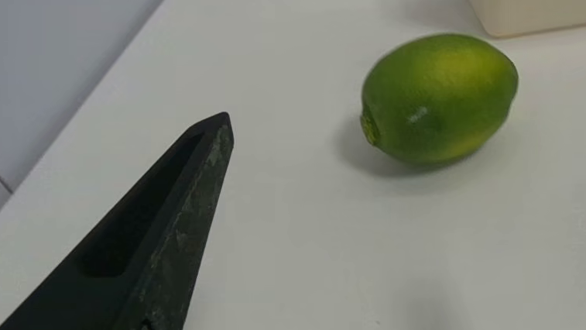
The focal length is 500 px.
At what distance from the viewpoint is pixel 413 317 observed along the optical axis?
0.22m

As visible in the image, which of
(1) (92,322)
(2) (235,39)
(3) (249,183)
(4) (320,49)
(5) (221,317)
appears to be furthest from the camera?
(2) (235,39)

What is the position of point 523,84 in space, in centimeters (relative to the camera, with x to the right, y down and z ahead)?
(15.3, -5.4, 31.0)

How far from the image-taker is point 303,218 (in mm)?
279

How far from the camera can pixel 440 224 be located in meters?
0.25

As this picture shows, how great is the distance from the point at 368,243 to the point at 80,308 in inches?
7.60

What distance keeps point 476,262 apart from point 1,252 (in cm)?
27.0

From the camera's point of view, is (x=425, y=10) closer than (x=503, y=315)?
No

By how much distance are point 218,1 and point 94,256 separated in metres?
0.47

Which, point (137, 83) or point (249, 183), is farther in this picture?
point (137, 83)

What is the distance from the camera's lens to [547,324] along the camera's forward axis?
200 millimetres

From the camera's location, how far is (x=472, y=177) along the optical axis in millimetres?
267

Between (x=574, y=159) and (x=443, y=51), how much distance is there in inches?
3.75

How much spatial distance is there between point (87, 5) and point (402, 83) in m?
0.32

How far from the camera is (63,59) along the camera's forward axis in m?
0.42

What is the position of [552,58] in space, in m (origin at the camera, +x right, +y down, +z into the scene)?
(0.181, -0.074, 0.323)

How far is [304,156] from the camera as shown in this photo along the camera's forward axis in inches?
12.40

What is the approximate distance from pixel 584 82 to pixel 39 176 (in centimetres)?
37.0

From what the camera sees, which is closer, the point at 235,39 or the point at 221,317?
the point at 221,317

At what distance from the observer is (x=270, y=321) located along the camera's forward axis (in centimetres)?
24.0

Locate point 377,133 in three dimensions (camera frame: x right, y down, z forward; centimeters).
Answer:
(4.6, -1.7, 26.6)

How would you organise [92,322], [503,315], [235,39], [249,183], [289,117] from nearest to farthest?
[92,322] < [503,315] < [249,183] < [289,117] < [235,39]

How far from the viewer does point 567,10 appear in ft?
1.08
